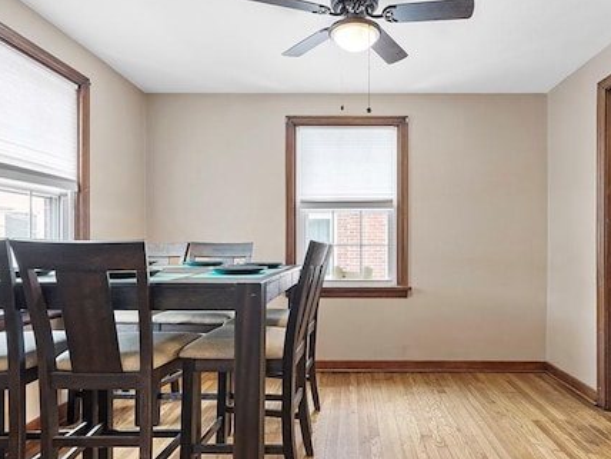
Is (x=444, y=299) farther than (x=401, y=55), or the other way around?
(x=444, y=299)

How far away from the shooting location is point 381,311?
13.3 ft

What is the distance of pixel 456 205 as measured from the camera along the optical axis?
13.2 ft

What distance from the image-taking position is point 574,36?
2910mm

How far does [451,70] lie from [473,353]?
7.67ft

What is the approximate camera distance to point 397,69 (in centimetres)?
356

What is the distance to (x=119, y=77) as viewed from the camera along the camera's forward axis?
12.7ft

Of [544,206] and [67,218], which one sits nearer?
[67,218]

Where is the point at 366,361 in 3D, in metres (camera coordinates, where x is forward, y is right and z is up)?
(4.04, 0.53, -1.14)

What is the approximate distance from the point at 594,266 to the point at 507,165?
1.23m

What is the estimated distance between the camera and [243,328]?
1.74 m

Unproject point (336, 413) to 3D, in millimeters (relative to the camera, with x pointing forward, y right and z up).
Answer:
(2987, 203, -1182)

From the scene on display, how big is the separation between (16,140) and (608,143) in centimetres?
358

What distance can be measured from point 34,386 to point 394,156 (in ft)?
10.1

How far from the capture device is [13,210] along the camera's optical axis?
287 cm

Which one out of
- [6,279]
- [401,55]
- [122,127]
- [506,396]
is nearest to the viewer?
[6,279]

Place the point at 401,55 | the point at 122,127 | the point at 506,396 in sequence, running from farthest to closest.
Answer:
the point at 122,127, the point at 506,396, the point at 401,55

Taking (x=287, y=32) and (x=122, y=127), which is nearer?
(x=287, y=32)

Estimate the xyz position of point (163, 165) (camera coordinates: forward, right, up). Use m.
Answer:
(4.29, -1.22, 0.55)

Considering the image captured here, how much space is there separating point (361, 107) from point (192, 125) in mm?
1488

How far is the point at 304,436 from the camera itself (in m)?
2.30

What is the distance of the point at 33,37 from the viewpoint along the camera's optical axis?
9.50ft

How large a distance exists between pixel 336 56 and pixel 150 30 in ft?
3.93
